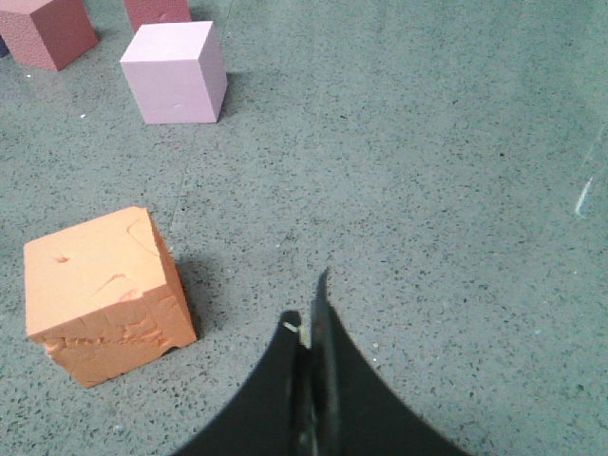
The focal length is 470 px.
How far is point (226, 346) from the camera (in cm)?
26.2
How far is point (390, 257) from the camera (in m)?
0.293
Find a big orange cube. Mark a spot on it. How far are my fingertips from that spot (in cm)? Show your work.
Where the fingertips would meet: at (312, 345), depth ≈ 11.7 cm
Big orange cube: at (106, 309), depth ≈ 21.7 cm
Ahead = object depth − fingertip depth = 21.7 − 11.7 = 10.0 cm
Right of the fingertips ≈ -9.2 cm
Down from the fingertips ≈ 1.0 cm
Straight-line distance = √(ahead² + right² + down²) = √(10.0² + (-9.2)² + 1.0²) = 13.6 cm
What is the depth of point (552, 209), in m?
0.308
